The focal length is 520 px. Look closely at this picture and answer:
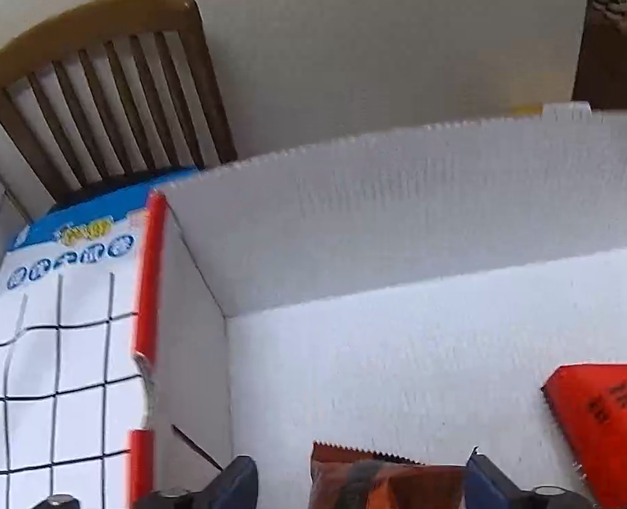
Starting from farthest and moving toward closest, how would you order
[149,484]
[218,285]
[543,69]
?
[543,69]
[218,285]
[149,484]

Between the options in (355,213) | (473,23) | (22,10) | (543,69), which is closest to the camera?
(355,213)

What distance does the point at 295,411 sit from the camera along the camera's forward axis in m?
0.258

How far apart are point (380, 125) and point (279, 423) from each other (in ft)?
3.048

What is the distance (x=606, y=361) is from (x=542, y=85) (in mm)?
1016

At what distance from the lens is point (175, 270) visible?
222mm

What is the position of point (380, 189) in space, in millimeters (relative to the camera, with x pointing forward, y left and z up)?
(240, -31, 31)

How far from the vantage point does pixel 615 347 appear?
0.248 m

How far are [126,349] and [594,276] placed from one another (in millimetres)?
291

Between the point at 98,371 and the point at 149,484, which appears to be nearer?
the point at 149,484

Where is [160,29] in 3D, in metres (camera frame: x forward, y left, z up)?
(0.733, 0.242, 0.359)

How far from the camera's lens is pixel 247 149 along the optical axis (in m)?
1.071

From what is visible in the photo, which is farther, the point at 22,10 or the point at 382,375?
the point at 22,10

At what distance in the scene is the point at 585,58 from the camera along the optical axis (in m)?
1.818

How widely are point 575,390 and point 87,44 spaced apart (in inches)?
34.36

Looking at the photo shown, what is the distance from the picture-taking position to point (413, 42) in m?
0.957

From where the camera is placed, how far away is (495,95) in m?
1.082

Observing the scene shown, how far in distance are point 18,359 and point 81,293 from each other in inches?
2.48

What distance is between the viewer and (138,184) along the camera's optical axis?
0.924 metres

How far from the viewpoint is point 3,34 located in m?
0.744

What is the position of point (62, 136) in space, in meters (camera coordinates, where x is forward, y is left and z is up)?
(0.908, 0.488, 0.245)

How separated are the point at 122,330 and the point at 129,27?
24.68 inches

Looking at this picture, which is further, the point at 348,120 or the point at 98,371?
the point at 348,120
